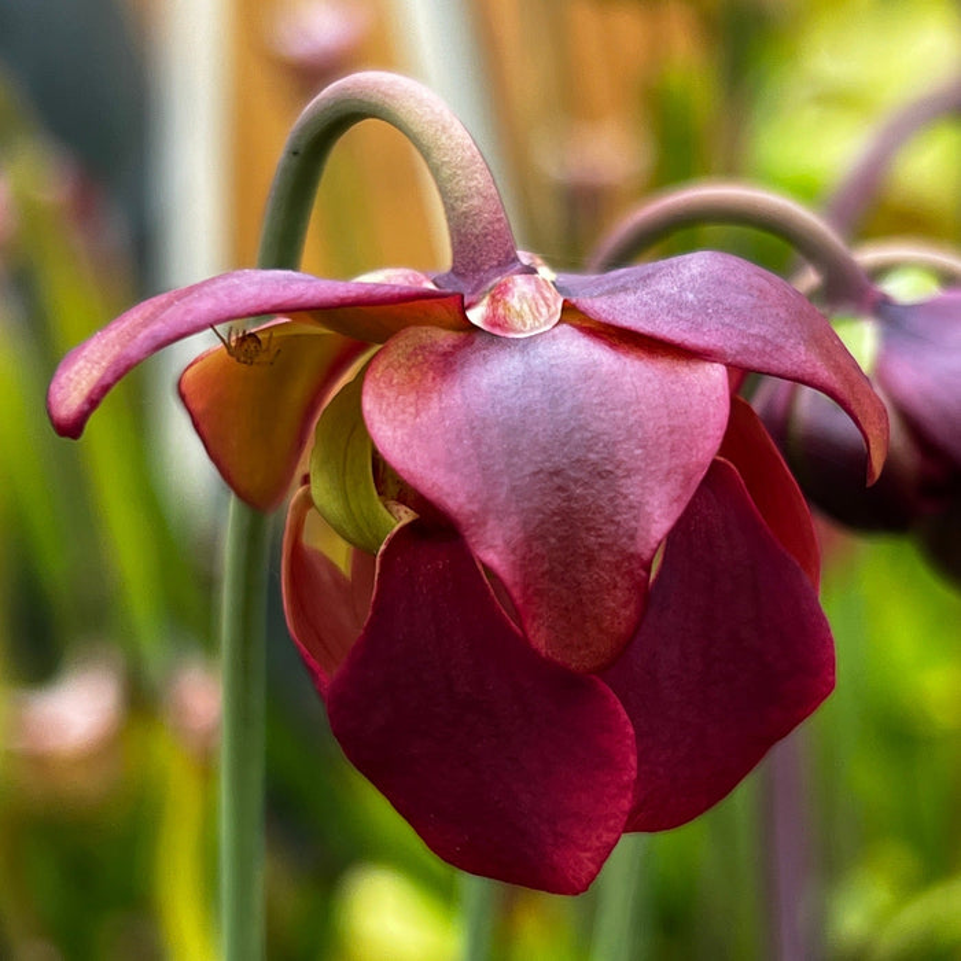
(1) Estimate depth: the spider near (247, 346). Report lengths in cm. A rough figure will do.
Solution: 16 centimeters or so.
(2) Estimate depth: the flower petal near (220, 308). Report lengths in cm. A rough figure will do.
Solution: 14 centimeters or so.
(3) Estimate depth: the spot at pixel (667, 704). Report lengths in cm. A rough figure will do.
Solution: 15 centimeters or so.
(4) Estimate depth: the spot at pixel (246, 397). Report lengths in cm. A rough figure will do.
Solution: 17 centimeters or so.
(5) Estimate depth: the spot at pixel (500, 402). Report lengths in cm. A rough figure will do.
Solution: 14 centimeters or so.
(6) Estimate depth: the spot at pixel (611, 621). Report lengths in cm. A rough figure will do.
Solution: 14 centimeters or so.
